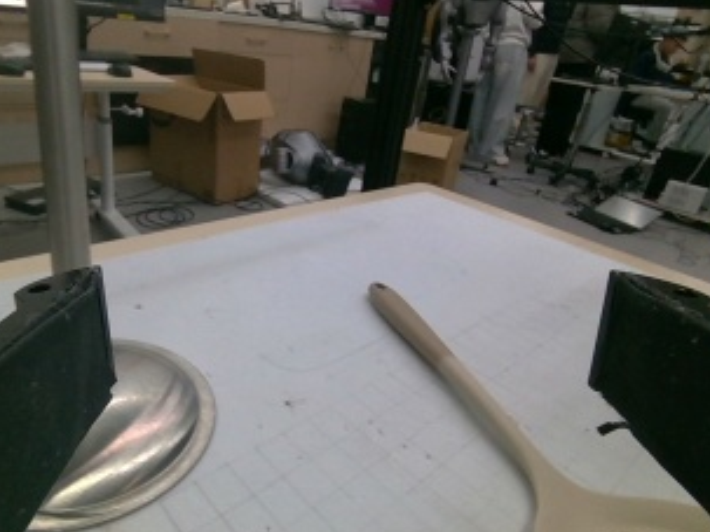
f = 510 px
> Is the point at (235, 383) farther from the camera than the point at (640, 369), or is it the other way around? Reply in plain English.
The farther one is the point at (235, 383).
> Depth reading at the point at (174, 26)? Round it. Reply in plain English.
Its depth is about 2.4 meters.
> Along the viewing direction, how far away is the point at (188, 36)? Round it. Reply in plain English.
The depth is 2.5 meters.
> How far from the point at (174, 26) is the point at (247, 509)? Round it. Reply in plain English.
About 2.6 meters, straight-line.
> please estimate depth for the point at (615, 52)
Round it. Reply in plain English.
The camera is 3.9 meters from the point at (615, 52).
